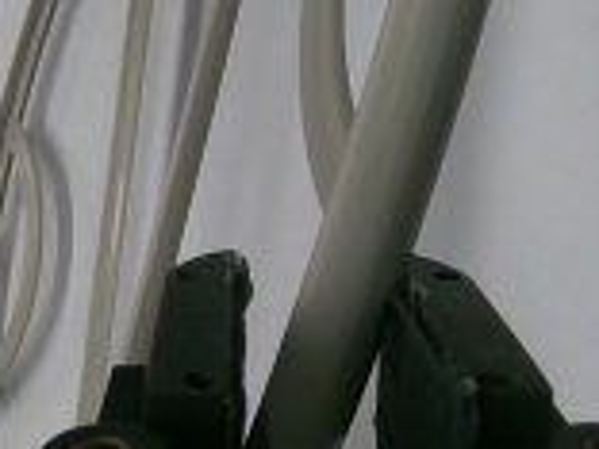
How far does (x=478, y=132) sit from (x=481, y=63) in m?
0.02

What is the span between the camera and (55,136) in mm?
332

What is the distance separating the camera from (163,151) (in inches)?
11.38

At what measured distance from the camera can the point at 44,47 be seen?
13.33 inches

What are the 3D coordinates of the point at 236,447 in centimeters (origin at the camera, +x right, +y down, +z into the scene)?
(-0.6, 2.2, 8.1)

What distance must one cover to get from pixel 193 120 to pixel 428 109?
190 mm

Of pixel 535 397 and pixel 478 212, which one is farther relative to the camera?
pixel 478 212

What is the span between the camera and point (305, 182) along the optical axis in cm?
24.9

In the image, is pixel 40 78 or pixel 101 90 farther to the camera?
pixel 40 78

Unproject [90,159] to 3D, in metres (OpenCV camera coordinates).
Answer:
(-0.081, -0.025, 0.315)

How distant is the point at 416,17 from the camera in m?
0.09

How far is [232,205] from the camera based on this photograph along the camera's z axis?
26.6 cm

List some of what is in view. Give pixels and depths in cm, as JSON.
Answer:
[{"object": "bar", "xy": [374, 201], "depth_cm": 9.3}]

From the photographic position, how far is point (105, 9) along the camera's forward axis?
32.6 cm

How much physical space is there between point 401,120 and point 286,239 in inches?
6.28

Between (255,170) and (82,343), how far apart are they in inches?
3.80

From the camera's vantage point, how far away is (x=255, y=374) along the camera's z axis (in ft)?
0.81

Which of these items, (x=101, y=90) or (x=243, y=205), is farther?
(x=101, y=90)
